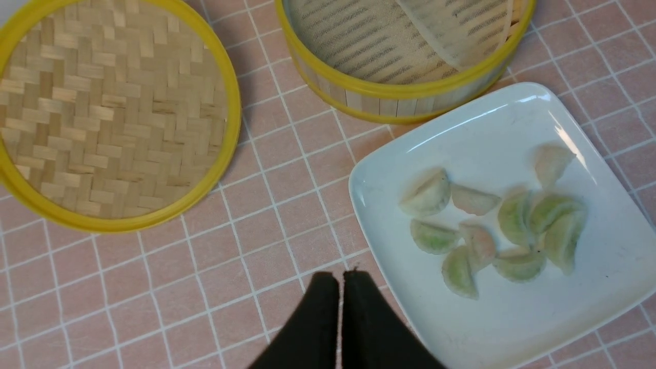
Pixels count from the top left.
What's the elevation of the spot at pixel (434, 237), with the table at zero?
1.8 cm

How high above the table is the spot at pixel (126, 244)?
0.0 cm

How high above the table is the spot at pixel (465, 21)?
2.7 cm

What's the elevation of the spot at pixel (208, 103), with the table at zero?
2.4 cm

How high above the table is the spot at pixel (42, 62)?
5.6 cm

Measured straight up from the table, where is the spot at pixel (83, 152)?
2.3 cm

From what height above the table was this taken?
46.1 cm

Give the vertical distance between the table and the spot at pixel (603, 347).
0.0 cm

